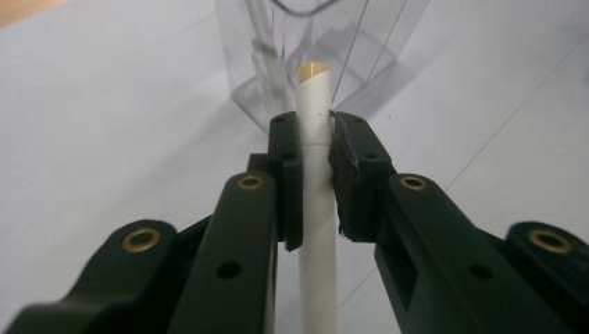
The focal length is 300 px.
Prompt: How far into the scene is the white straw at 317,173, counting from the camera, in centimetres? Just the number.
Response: 10.0

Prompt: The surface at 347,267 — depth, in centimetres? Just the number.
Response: 17.0

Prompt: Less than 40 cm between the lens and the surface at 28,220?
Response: Yes

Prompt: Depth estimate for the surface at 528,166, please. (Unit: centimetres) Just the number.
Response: 21.0

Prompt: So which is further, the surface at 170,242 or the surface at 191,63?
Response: surface at 191,63

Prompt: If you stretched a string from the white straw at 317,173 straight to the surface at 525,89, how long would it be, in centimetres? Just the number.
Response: 23.6

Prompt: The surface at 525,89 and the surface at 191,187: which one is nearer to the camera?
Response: surface at 191,187

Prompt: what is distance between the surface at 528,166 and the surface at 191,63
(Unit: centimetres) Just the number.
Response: 25.3

